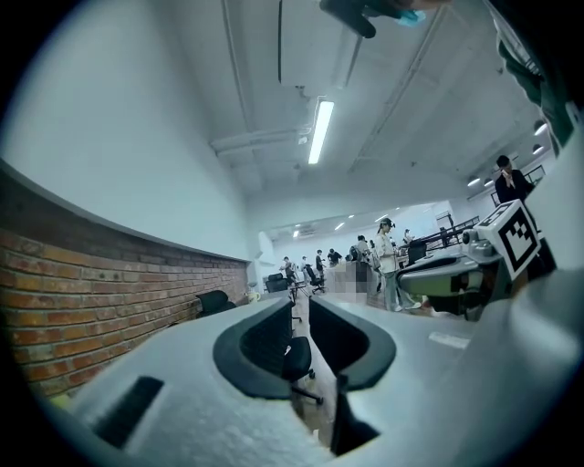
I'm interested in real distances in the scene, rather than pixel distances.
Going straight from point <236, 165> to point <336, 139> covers 2.04 meters.
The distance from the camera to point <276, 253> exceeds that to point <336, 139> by 2.59 meters.
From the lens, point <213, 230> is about 1.36 meters away.
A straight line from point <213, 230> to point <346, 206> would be 3.02 meters long.
